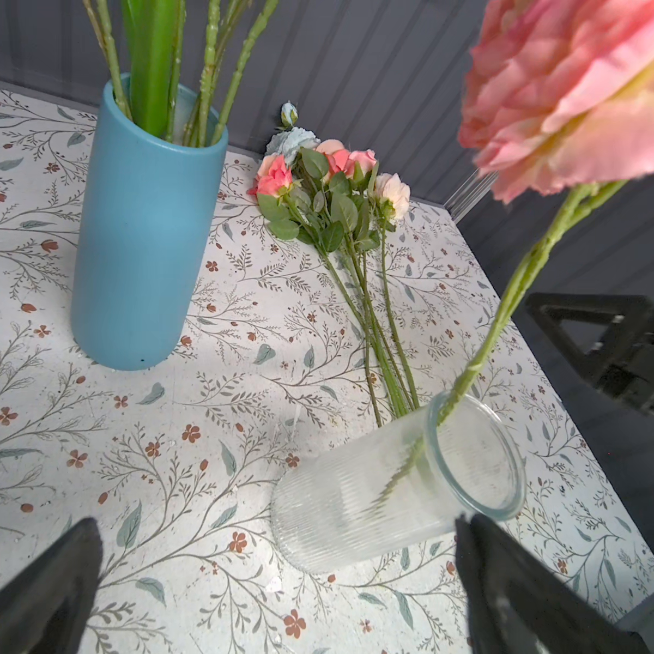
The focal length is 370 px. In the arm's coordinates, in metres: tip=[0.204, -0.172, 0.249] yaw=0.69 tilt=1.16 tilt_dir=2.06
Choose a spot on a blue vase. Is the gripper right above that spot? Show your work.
Blue vase: at (152, 185)
Where the gripper would land: (143, 598)
Gap right in the image ≈ -0.057 m (measured parallel to the ground, though from here the point appears right of the landing spot)
Gap up in the image ≈ 0.169 m
Image right, in the arm's axes = (cos(yaw), sin(yaw)) = (cos(0.69), sin(0.69)) = (0.771, 0.637)
Image up, in the arm's axes = (-sin(yaw), cos(yaw)) = (-0.637, 0.771)
Move = gap right × image right + gap up × image up = -0.057 × (0.771, 0.637) + 0.169 × (-0.637, 0.771) = (-0.152, 0.094) m
Goal = tip + move = (0.204, -0.172) + (-0.152, 0.094) = (0.052, -0.078) m
Distance to move = √((-0.152)² + 0.094²) = 0.179 m
Lined up (within 0.02 m)? 0.179 ≥ 0.02, so no
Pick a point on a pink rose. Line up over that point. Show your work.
Pink rose: at (603, 85)
Where the gripper would land: (143, 598)
Gap right in the image ≈ 0.042 m
Gap up in the image ≈ 0.077 m
Image right, in the arm's axes = (cos(yaw), sin(yaw)) = (cos(0.69), sin(0.69)) = (0.771, 0.637)
Image up, in the arm's axes = (-sin(yaw), cos(yaw)) = (-0.637, 0.771)
Move = gap right × image right + gap up × image up = 0.042 × (0.771, 0.637) + 0.077 × (-0.637, 0.771) = (-0.017, 0.086) m
Goal = tip + move = (0.204, -0.172) + (-0.017, 0.086) = (0.187, -0.086) m
Distance to move = √((-0.017)² + 0.086²) = 0.088 m
Already lined up (within 0.02 m)? 0.088 ≥ 0.02, so no
